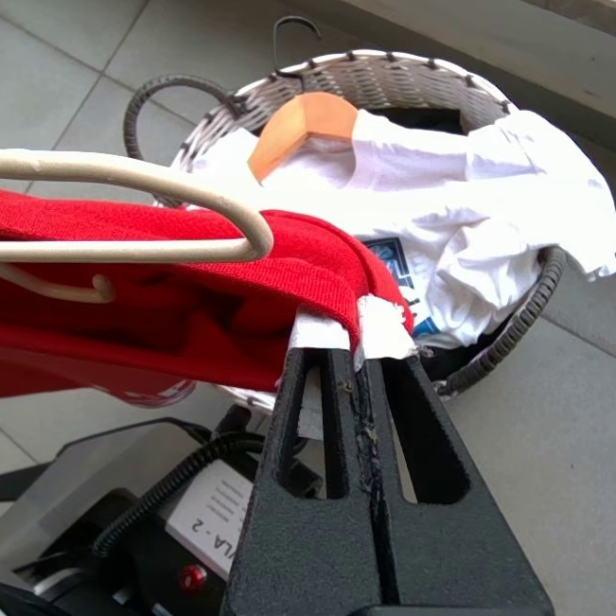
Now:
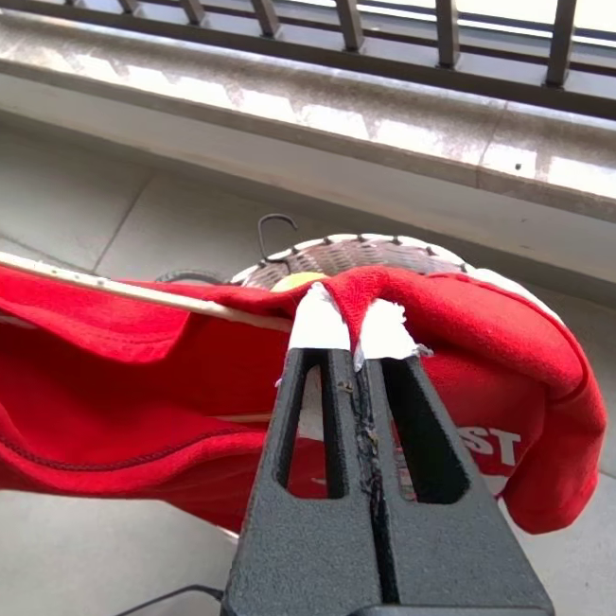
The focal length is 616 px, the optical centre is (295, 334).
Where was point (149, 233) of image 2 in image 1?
[166, 32]
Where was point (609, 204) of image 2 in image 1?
out of view
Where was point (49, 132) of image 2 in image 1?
out of view
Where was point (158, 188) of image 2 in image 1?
out of view
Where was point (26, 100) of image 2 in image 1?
out of view
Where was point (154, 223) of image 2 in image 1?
[172, 21]
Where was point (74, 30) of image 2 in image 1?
out of view
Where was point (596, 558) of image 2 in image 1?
[588, 443]
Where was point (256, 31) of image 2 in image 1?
out of view
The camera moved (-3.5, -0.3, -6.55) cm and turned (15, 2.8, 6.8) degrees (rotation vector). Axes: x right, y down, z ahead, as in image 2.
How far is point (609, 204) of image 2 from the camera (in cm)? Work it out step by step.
Same point in image 1: out of view, so can't triangulate
Estimated depth ≈ 69.3 cm
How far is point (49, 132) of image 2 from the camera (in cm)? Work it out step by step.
Same point in image 1: out of view, so can't triangulate
Estimated depth ≈ 135.2 cm
